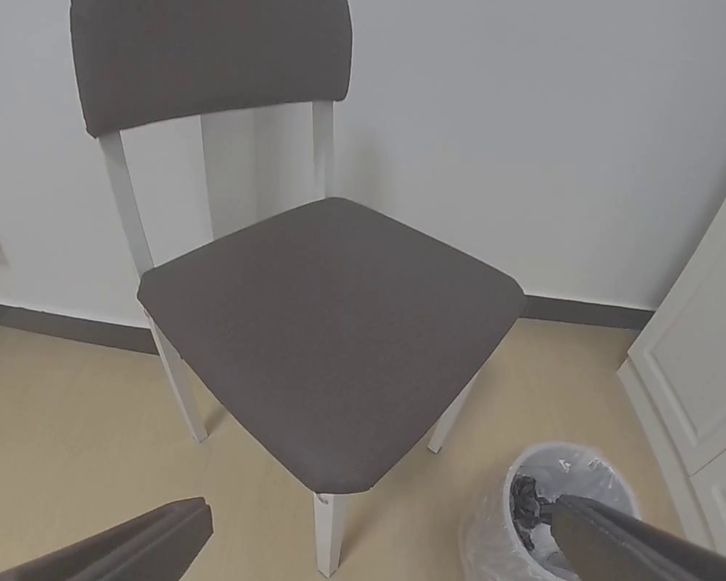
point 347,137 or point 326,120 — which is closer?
point 326,120

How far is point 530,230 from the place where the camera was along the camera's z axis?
3.099ft

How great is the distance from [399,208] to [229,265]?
0.567 metres

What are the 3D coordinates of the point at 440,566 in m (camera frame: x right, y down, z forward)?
(0.135, 0.488, 0.559)

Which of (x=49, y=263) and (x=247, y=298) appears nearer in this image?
(x=247, y=298)

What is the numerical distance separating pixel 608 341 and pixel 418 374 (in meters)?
1.060

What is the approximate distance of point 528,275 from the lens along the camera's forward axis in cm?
103.7

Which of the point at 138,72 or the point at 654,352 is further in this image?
the point at 654,352

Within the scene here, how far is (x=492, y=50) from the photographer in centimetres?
68.2

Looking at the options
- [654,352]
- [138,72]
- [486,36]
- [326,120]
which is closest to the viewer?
[138,72]

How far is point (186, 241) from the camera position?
2.200 ft

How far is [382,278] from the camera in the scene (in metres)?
0.462

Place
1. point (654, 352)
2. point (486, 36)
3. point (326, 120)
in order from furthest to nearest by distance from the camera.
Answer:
1. point (654, 352)
2. point (486, 36)
3. point (326, 120)

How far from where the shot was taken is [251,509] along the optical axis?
61.5 cm

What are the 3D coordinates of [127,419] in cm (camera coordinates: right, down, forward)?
(-51.7, 27.3, 71.8)

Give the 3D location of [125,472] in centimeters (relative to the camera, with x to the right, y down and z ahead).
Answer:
(-47.7, 35.3, 62.6)

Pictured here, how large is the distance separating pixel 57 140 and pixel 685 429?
1.420 meters

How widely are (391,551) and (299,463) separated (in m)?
0.461

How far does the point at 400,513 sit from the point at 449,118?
0.821 meters

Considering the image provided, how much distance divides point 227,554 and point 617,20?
1291 millimetres

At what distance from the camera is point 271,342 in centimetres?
36.0

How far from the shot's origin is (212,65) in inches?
14.80

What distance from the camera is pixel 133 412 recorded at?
732 millimetres
